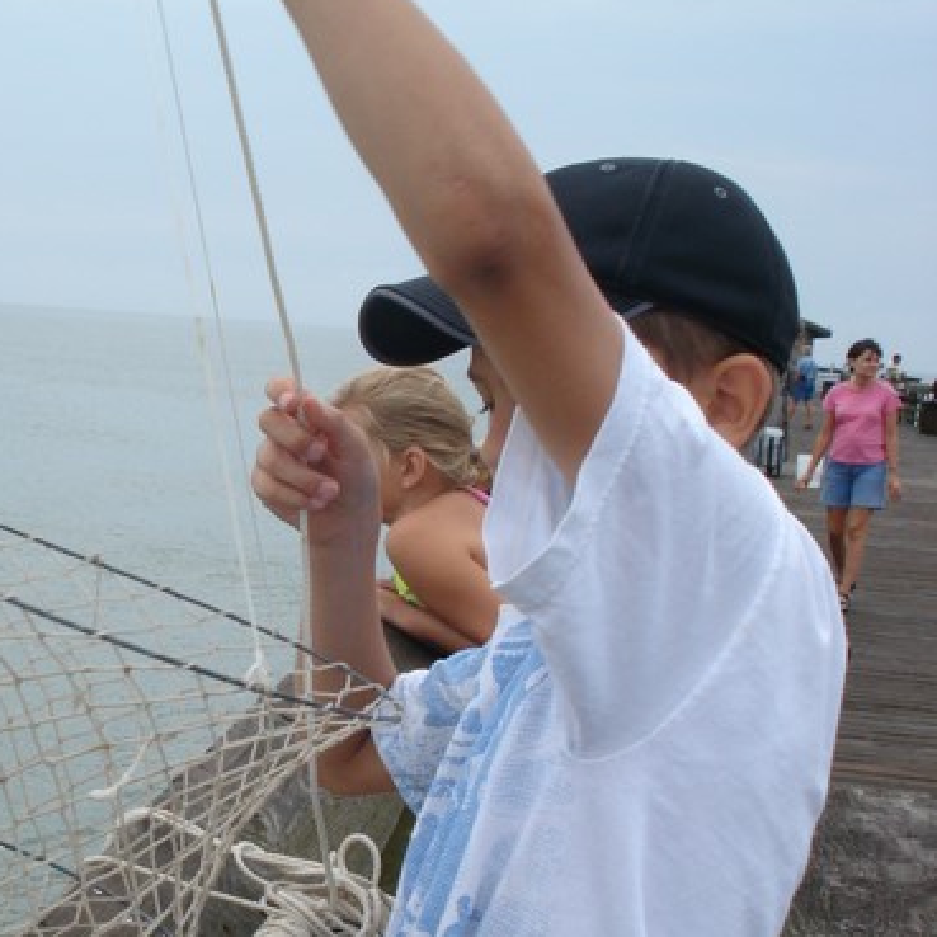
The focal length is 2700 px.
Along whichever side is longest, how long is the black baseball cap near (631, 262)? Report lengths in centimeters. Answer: 22 centimeters
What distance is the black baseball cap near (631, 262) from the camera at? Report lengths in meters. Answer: 1.43 meters
